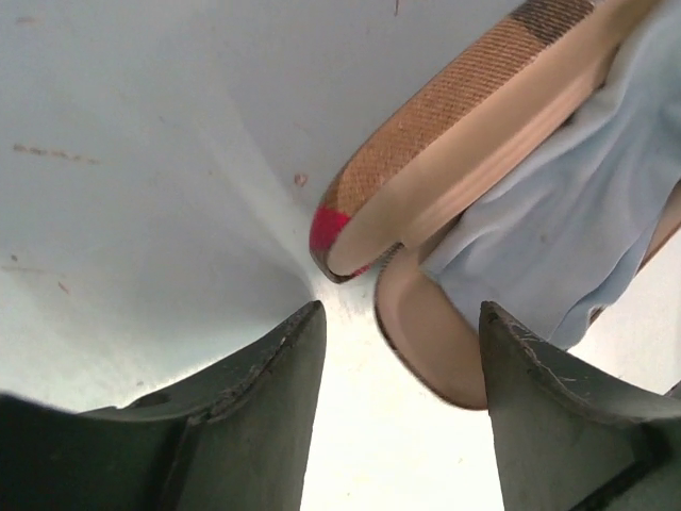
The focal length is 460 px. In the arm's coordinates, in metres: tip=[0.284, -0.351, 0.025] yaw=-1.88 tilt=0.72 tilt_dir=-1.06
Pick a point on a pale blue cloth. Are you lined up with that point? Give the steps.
Pale blue cloth: at (543, 250)
Going straight down, the gripper lands at: (392, 304)
Gap right in the picture ≈ 0.055 m
Gap up in the picture ≈ 0.012 m
Picture right, in the arm's axes = (cos(yaw), sin(yaw)) = (cos(-1.88), sin(-1.88)) = (-0.304, -0.953)
Picture up, in the arm's axes = (-sin(yaw), cos(yaw)) = (0.953, -0.304)
Move = gap right × picture right + gap up × picture up = 0.055 × (-0.304, -0.953) + 0.012 × (0.953, -0.304) = (-0.005, -0.056) m
New position = tip + move = (0.284, -0.351) + (-0.005, -0.056) = (0.279, -0.407) m
Length of the move = √((-0.005)² + (-0.056)²) = 0.056 m
Lined up (within 0.02 m)? 0.056 ≥ 0.02, so no
